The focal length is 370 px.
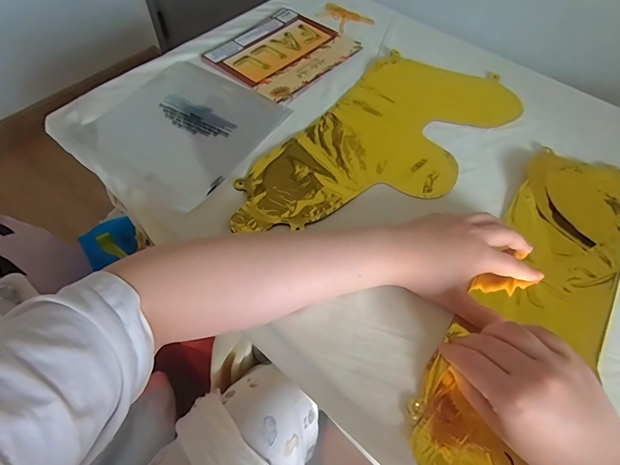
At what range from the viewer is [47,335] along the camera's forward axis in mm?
244

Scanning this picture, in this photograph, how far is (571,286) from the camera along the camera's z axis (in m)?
0.378

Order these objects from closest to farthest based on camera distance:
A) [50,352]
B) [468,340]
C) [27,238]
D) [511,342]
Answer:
[50,352], [511,342], [468,340], [27,238]

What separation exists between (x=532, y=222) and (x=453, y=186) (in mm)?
93

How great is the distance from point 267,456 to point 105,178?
401mm

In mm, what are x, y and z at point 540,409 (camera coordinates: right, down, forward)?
(154, 118, 249)

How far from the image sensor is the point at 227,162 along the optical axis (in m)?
0.458

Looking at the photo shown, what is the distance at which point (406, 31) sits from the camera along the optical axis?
637 millimetres

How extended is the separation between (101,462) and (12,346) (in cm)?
42.1

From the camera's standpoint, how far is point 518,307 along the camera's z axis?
0.366 metres

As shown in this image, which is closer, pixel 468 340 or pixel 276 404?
pixel 468 340

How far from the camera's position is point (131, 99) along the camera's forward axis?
0.510 meters

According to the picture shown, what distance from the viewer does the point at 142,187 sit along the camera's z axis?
43.3 centimetres

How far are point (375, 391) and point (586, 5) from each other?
0.826 metres

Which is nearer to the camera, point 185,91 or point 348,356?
point 348,356

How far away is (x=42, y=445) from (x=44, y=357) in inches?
1.99

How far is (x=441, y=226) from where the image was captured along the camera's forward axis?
1.180 feet

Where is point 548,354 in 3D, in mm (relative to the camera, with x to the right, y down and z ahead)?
(173, 89, 271)

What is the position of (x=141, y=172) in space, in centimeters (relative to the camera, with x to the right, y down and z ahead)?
(-19.8, -7.0, 43.9)

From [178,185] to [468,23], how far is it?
0.712m

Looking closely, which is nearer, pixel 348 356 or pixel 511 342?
pixel 511 342

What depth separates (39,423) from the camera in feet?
0.704

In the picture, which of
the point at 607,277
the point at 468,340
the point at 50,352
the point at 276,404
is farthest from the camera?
the point at 276,404
